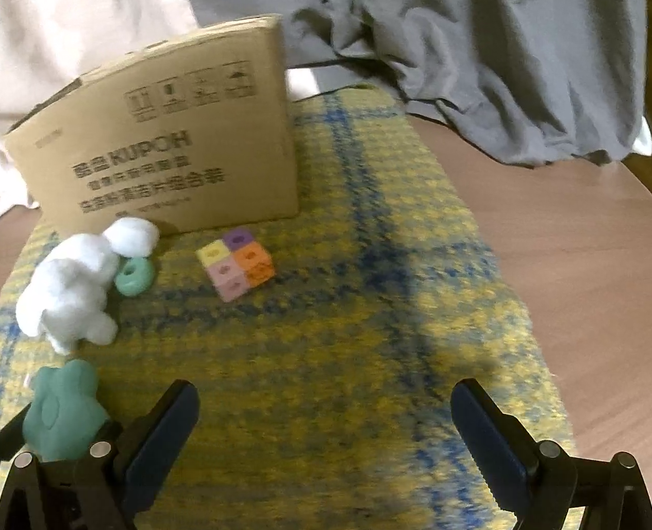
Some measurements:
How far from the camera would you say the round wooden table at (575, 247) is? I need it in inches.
Looks like 9.0 in.

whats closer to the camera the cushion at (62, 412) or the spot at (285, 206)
I'd say the cushion at (62, 412).

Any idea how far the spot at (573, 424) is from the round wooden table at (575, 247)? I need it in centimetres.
Estimated: 16.9 cm.

